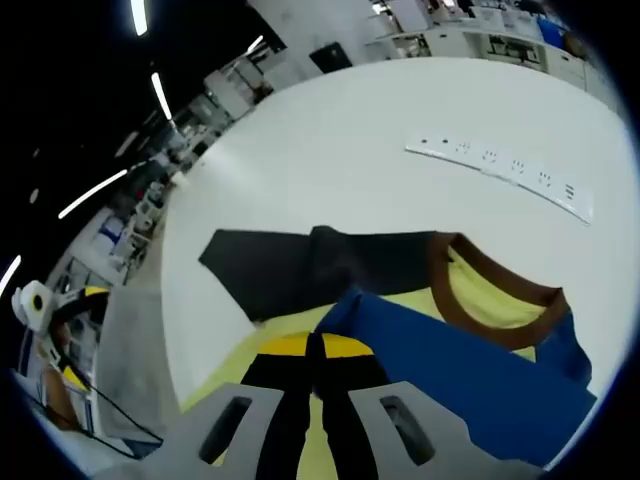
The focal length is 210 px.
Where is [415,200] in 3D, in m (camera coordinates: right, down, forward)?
(0.115, -0.047, 0.224)

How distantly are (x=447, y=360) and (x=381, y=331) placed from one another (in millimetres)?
63

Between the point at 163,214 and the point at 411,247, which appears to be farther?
the point at 163,214

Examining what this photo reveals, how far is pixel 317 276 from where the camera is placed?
22.3 centimetres

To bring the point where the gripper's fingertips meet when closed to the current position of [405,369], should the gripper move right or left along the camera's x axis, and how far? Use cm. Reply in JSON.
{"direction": "right", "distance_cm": 5.7}

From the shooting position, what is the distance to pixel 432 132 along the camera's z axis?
26.8cm

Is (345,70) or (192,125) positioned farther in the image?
(192,125)

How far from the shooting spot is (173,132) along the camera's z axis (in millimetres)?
4191

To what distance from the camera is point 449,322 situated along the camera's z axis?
5.40 inches

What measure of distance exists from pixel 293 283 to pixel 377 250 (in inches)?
4.22

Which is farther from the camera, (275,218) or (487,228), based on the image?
(275,218)

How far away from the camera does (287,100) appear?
3.064 feet

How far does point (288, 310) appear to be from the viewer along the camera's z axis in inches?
9.03

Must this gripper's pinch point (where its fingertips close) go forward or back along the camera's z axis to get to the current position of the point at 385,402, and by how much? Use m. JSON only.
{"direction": "back", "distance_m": 0.075}

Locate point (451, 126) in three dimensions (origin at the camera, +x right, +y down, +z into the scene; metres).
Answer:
(0.218, -0.184, 0.253)

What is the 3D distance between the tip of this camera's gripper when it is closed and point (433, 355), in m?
0.086

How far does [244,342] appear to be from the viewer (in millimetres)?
233

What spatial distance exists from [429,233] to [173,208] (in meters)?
1.193

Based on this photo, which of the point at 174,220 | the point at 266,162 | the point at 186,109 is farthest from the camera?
the point at 186,109

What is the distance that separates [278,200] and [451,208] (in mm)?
284

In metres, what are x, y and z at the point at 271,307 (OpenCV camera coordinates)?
(-0.054, 0.082, 0.247)

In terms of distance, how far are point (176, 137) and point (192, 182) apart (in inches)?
201.57

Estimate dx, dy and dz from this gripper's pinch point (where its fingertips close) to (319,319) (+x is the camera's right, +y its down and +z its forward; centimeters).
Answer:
(-0.8, 2.4, 7.7)

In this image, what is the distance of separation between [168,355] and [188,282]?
0.173m

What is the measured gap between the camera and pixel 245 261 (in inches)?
12.88

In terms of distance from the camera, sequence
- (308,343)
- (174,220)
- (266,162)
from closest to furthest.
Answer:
1. (308,343)
2. (266,162)
3. (174,220)

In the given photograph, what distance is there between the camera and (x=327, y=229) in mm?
242
